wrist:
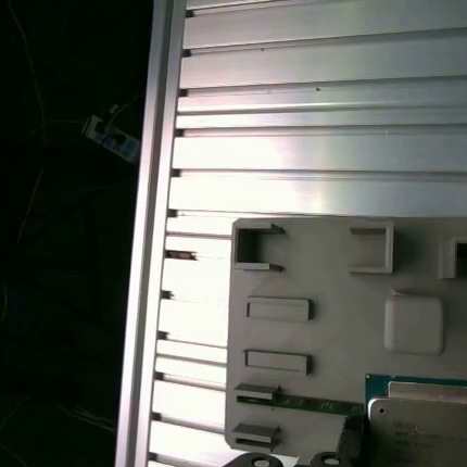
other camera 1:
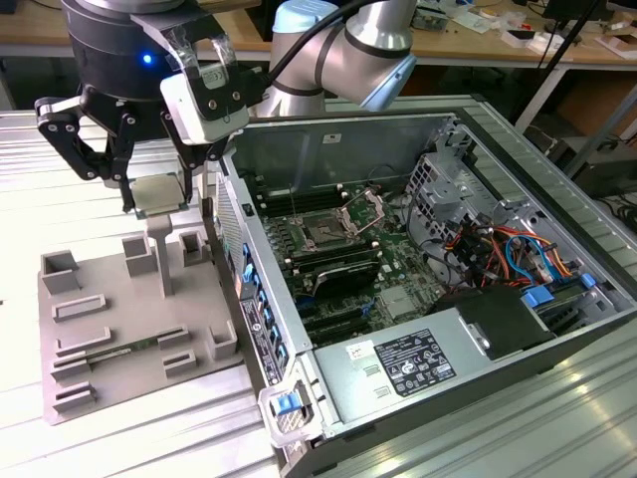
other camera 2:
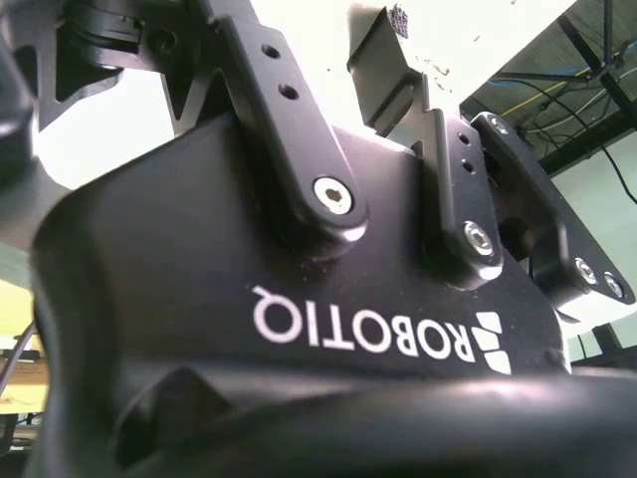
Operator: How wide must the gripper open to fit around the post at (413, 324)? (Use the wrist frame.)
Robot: 27 mm
